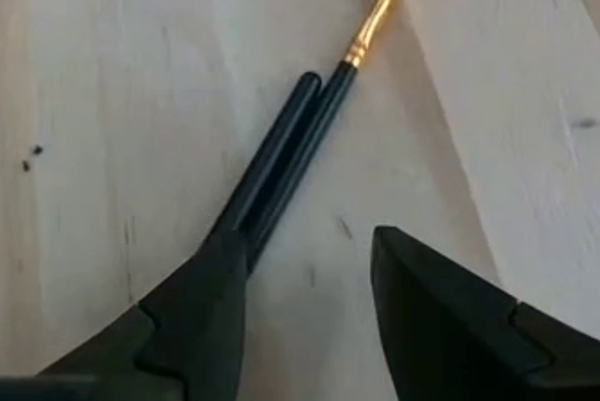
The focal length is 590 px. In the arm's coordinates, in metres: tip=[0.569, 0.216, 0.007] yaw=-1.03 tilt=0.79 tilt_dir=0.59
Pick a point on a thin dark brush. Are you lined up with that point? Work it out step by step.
Thin dark brush: pixel (327, 114)
Spot straight below the gripper: (319, 272)
Error right in the picture ~ 0.003 m
Error up in the picture ~ 0.034 m
Picture right, in the arm's axes = (cos(yaw), sin(yaw)) = (cos(-1.03), sin(-1.03)) = (0.515, -0.857)
Picture up, in the arm's axes = (-sin(yaw), cos(yaw)) = (0.857, 0.515)
Move = error right * picture right + error up * picture up = 0.003 * (0.515, -0.857) + 0.034 * (0.857, 0.515) = (0.031, 0.015) m
New position = tip + move = (0.569, 0.216) + (0.031, 0.015) = (0.600, 0.231) m
Length of the move = sqrt(0.031**2 + 0.015**2) = 0.034 m
Lined up (within 0.02 m)? 0.034 >= 0.02, so no
